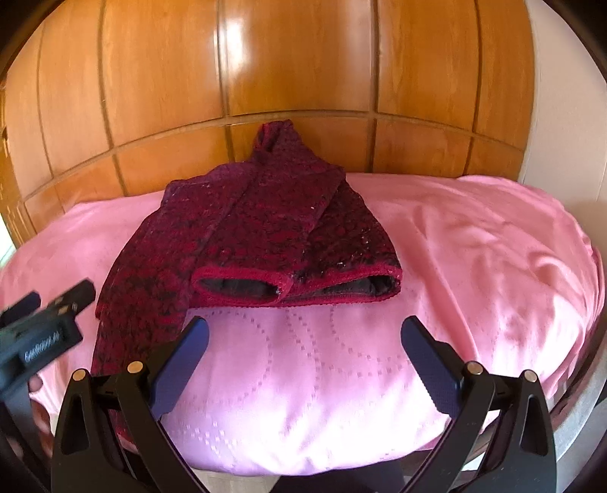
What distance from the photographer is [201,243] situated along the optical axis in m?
0.216

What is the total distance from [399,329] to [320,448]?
0.126 m

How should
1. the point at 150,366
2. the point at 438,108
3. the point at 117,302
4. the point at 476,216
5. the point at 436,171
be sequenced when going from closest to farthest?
the point at 150,366 → the point at 117,302 → the point at 476,216 → the point at 438,108 → the point at 436,171

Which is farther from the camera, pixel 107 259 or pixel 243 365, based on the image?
pixel 107 259

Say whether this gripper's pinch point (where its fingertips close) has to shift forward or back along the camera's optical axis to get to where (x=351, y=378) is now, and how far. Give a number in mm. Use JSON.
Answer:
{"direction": "forward", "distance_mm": 37}

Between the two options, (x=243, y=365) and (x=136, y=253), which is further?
(x=136, y=253)

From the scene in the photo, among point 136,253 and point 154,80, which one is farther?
point 154,80

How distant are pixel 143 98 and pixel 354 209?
643 millimetres

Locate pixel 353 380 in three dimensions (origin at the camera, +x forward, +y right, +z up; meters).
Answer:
(0.165, 0.040, -0.100)

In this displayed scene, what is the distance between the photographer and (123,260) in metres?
0.234

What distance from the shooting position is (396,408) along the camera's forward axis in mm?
144

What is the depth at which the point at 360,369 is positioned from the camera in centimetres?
17.1

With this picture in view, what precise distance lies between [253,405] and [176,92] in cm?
68.4

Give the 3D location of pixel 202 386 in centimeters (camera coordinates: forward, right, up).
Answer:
(15.7, -8.3, -10.8)

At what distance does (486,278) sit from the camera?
0.800 ft

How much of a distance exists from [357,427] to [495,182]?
2.595 ft

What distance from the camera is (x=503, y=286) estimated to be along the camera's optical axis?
0.757ft

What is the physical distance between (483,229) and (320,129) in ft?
1.530

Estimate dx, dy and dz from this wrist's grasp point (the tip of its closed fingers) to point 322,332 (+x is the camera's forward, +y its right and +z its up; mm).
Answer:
(71, 16, -32)

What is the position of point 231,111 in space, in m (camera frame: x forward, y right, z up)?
(0.507, -0.186, 0.374)

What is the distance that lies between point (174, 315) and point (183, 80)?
594 millimetres

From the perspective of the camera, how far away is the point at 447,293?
0.224m

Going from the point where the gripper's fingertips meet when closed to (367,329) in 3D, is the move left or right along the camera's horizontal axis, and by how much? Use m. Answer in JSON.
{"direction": "right", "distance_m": 0.057}

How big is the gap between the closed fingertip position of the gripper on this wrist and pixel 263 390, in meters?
0.083

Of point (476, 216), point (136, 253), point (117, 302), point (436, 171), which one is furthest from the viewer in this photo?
point (436, 171)

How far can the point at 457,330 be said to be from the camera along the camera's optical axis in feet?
0.634

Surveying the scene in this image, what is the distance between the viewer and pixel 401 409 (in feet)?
0.469
